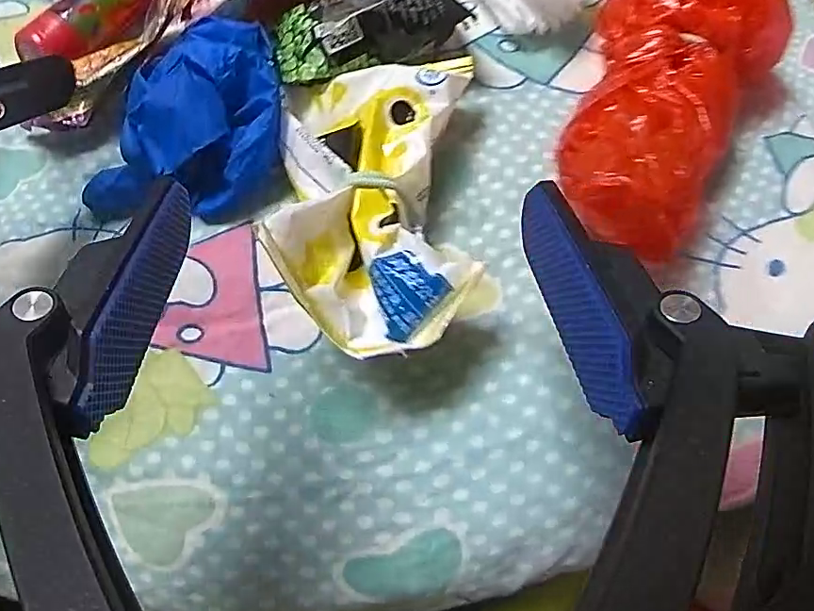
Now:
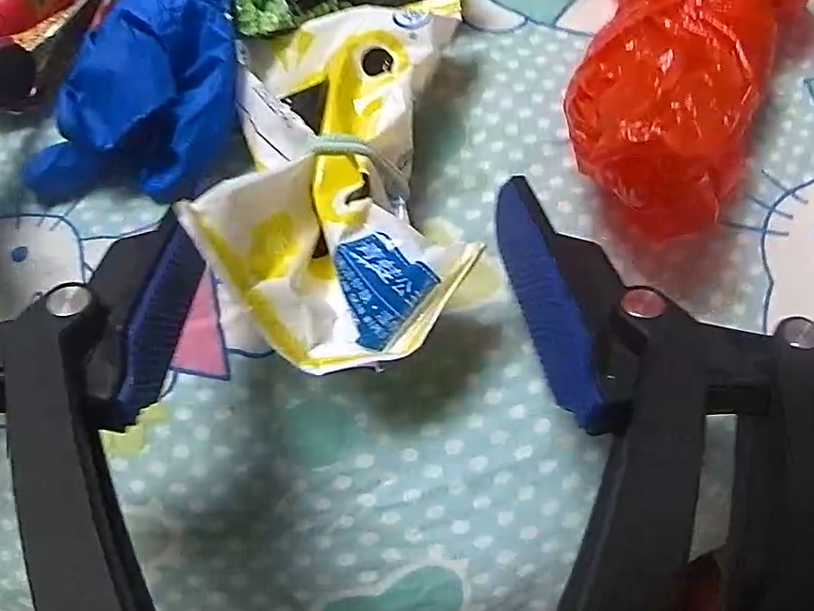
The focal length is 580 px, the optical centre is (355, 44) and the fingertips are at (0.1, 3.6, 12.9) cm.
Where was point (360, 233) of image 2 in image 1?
[390, 250]
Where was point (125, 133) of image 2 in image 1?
[184, 162]
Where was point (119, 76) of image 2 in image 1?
[178, 113]
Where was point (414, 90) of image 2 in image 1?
[432, 137]
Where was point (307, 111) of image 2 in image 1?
[343, 151]
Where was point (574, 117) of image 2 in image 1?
[561, 164]
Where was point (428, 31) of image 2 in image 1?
[444, 88]
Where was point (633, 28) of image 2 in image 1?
[614, 94]
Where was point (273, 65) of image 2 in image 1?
[310, 108]
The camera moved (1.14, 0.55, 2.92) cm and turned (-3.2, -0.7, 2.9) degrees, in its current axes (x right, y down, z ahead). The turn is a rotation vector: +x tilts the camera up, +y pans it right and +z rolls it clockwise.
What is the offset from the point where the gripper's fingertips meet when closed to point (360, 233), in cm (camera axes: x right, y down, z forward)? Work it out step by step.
Same point in image 1: (390, 250)
Lens distortion: small
With the camera's turn undone = (390, 250) rotated by (3.2, 0.7, -2.9) degrees = (406, 212)
Shift in x = 406 - 360 = 46 px
Pixels from centre = 406 - 355 = 51 px
Depth = (focal length * move right - pixels from centre * move ahead) / shift = (580 * 1.14 - 51 * 2.92) / 46 = (661.2 - 148.92) / 46 = 512.28 / 46 = 11.1 cm
Right of the camera: about 0.1 cm
Down from the camera: about 3.8 cm
From the fingertips = (right, down, depth) - fingertips = (0.1, 3.8, 11.1) - (0.1, 3.6, 12.9) = (0.0, 0.2, -1.8) cm
Would closing now pinch that exact spot? yes
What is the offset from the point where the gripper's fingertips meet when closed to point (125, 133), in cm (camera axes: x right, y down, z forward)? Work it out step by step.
Same point in image 1: (184, 162)
Lens distortion: small
With the camera's turn undone = (184, 162) rotated by (3.2, 0.7, -2.9) degrees = (199, 136)
Shift in x = 199 - 125 = 74 px
Pixels from centre = 199 - 355 = -156 px
Depth = (focal length * move right - pixels from centre * move ahead) / shift = (580 * 1.14 - (-156) * 2.92) / 74 = (661.2 - (-455.52)) / 74 = 1116.72 / 74 = 15.1 cm
Right of the camera: about -6.4 cm
Down from the camera: about 2.5 cm
From the fingertips = (right, down, depth) - fingertips = (-6.4, 2.5, 15.1) - (0.1, 3.6, 12.9) = (-6.5, -1.1, 2.2) cm
Would closing now pinch that exact spot? no
